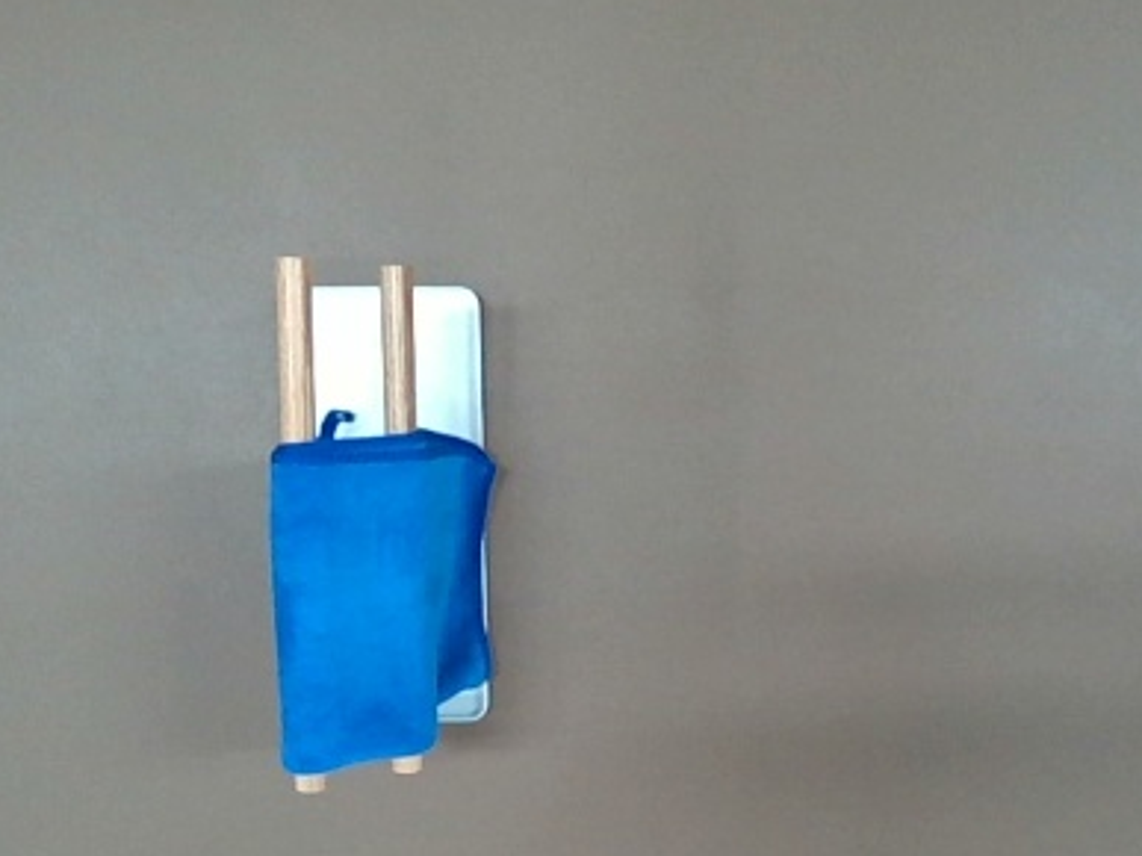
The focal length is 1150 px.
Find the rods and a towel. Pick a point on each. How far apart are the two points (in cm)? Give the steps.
Rods: at (293, 320), depth ≈ 49.5 cm
Towel: at (373, 600), depth ≈ 52.8 cm
Offset in the image plane ≈ 12.5 cm
Depth offset = 52.8 − 49.5 = 3.3 cm
Straight-line distance = √(offset in the image plane² + depth offset²) = √(12.5² + 3.3²) = 12.9 cm
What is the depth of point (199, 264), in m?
0.62
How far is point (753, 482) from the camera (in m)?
0.65
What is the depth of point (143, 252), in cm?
61.8
